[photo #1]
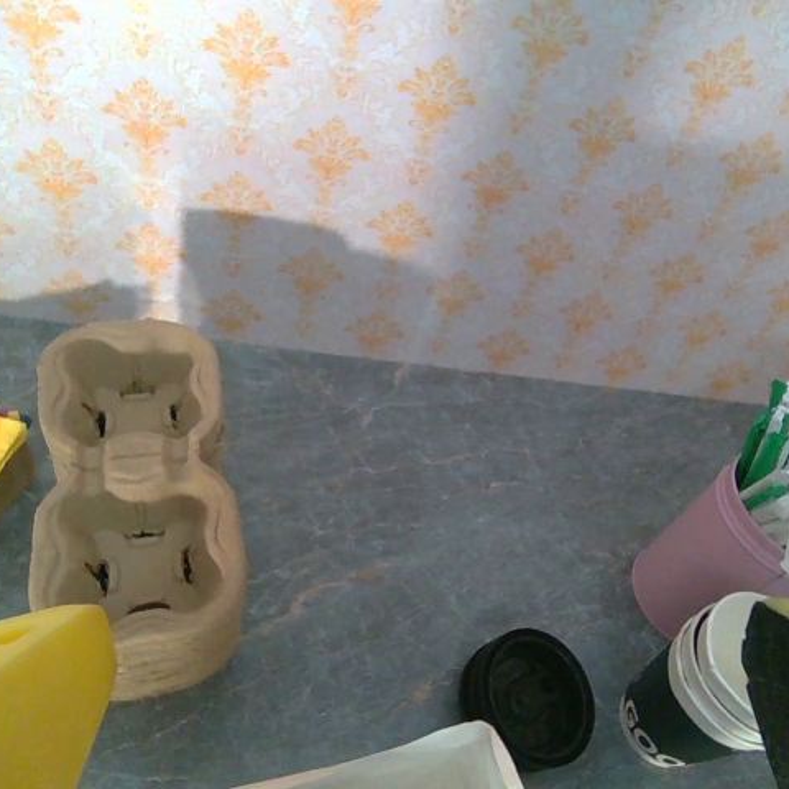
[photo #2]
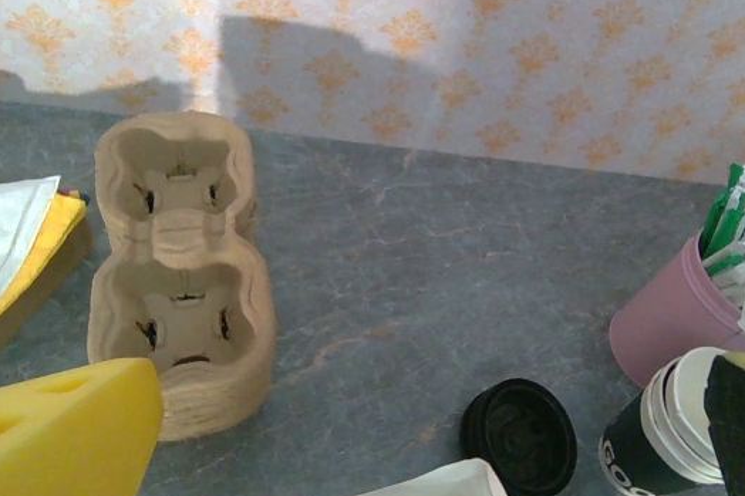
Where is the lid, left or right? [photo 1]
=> right
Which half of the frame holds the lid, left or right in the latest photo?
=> right
